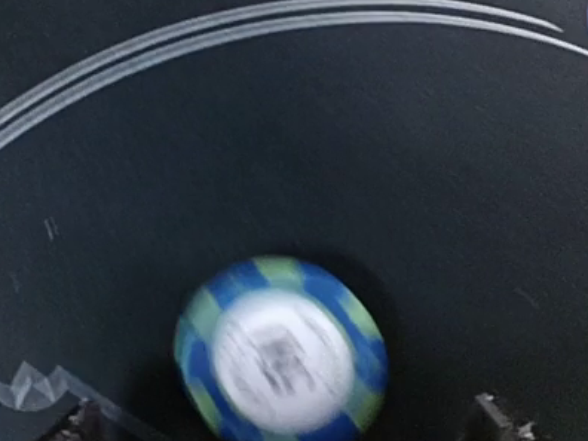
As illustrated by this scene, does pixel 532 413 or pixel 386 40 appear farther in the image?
pixel 386 40

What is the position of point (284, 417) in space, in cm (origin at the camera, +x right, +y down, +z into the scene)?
(-0.2, 4.0, 9.7)

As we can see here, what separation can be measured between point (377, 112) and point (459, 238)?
3.7 centimetres

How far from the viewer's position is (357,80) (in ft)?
0.410

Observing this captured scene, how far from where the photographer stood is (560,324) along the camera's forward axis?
0.111 m

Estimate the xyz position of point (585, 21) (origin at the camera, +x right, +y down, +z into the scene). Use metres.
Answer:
(0.093, -0.060, 0.131)

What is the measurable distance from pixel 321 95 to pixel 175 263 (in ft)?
0.178

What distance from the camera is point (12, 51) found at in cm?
12.6

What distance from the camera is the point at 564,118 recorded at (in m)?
0.123

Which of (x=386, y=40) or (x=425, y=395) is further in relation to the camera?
(x=386, y=40)

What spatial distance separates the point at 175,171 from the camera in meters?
0.119

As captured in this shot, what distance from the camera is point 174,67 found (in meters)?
0.125

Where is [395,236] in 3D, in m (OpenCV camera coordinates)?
(0.024, 0.004, 0.116)

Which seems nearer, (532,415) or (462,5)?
(532,415)

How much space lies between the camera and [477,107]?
12.4 cm

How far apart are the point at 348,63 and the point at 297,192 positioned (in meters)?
0.037

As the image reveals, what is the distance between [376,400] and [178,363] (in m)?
0.044

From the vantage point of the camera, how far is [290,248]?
0.115 meters

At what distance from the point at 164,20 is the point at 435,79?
76 millimetres

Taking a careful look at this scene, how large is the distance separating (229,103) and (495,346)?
0.088 meters

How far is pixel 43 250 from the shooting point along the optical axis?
0.114 m
